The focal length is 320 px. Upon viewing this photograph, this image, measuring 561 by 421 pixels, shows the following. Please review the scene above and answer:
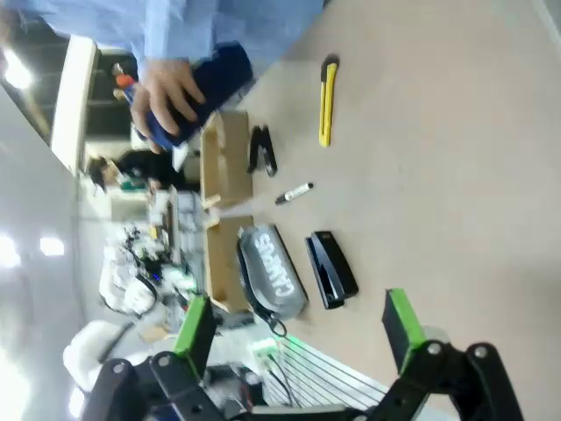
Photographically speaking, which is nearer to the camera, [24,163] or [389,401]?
[389,401]

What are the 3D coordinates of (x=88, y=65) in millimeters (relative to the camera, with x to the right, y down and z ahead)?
(-3946, -3090, 5079)

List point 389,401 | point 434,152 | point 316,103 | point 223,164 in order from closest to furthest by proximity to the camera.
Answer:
1. point 389,401
2. point 434,152
3. point 316,103
4. point 223,164

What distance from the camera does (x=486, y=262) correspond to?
25.3 centimetres

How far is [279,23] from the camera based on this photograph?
0.53 metres

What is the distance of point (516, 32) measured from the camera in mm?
193

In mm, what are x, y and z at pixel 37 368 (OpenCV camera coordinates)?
(-2722, 1698, 2460)

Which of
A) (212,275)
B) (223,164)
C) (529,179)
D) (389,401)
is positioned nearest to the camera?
(389,401)

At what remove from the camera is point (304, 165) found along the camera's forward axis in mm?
556

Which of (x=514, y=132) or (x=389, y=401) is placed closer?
(x=389, y=401)

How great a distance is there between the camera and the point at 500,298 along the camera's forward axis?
23.8 centimetres

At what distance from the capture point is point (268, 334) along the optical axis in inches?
40.46

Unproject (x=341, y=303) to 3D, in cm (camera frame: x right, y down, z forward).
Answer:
(9.1, 13.1, 46.0)

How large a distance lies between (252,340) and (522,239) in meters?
0.93

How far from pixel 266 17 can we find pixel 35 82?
248.92 inches

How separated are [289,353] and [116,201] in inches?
226.02

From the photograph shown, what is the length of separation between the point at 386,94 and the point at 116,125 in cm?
681.3

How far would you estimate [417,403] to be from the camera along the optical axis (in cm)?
7.3

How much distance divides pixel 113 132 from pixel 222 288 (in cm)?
626.4

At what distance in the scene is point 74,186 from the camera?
17.235 feet

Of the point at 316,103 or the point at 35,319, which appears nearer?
the point at 316,103

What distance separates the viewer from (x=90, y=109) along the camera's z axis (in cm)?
558.7

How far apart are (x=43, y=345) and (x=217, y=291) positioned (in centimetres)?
355.0
